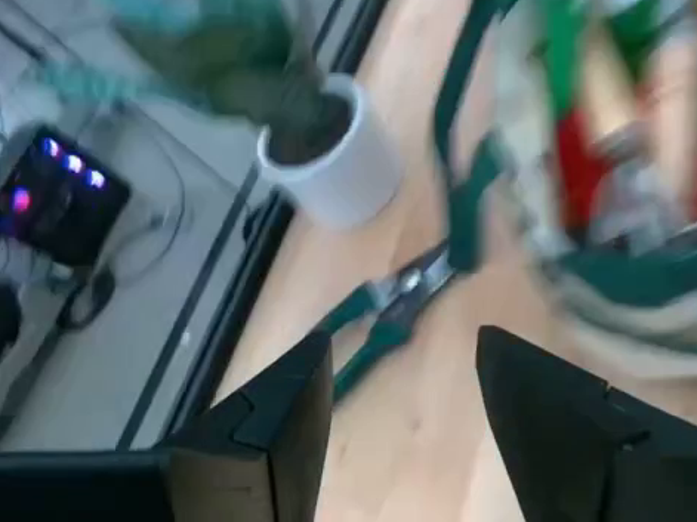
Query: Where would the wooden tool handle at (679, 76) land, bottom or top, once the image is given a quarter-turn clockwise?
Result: bottom
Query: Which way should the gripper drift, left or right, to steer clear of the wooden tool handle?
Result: left
